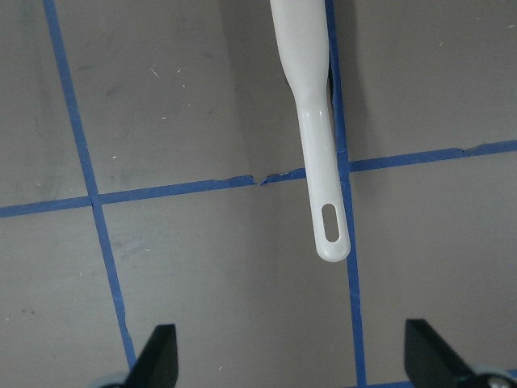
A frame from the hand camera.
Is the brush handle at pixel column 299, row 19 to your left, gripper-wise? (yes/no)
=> No.
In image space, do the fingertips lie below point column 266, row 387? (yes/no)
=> No.
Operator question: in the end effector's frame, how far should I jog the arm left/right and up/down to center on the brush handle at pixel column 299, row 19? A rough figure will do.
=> Right by 0.01 meters, then up by 0.17 meters.
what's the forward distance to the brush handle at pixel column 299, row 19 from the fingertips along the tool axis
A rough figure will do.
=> ~0.13 meters.
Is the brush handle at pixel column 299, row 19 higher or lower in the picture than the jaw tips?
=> Higher.
